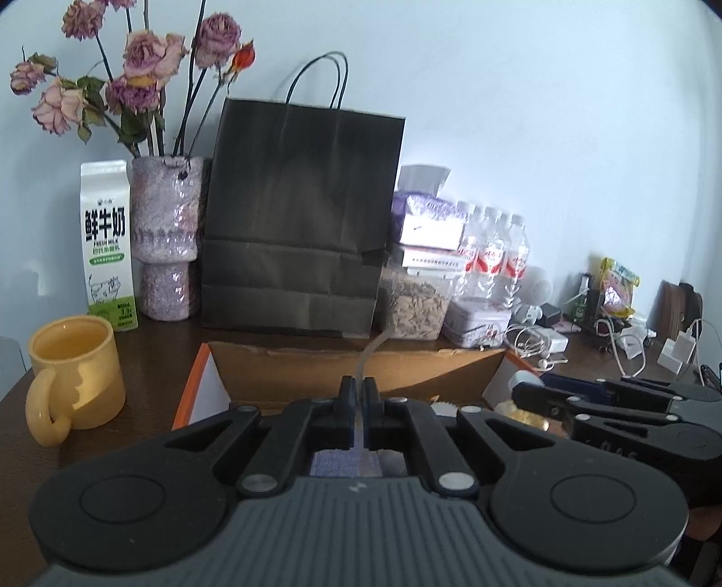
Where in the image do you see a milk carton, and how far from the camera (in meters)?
[107,244], 0.343 meters

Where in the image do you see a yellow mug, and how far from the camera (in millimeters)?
(75, 375), 200 millimeters

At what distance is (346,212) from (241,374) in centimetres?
25.9

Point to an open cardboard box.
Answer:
(308, 370)

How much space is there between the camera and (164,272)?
0.426m

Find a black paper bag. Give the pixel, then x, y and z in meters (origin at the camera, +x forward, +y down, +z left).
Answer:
[303,217], at (0.445, -0.114, 0.076)

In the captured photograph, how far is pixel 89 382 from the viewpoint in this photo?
0.214 metres

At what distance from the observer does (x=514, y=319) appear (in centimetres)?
66.0

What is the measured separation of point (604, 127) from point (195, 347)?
38.35 inches

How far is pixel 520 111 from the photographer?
1.770ft

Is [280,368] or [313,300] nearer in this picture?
[280,368]

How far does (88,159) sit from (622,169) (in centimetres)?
120.4

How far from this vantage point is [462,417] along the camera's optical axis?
8.9 centimetres

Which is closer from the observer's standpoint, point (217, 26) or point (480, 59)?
point (217, 26)

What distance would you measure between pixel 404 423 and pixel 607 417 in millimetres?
116

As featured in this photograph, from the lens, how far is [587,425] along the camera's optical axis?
0.123m

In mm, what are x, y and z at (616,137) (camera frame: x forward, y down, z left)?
(598, -419, -663)

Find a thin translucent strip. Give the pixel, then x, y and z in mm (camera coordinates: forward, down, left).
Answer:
(360, 365), at (309, 60, -2)

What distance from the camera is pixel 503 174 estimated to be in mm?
581

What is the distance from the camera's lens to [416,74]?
485 millimetres

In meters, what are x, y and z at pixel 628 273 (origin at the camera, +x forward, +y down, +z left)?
(0.712, -0.077, -0.748)

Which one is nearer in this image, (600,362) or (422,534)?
(422,534)
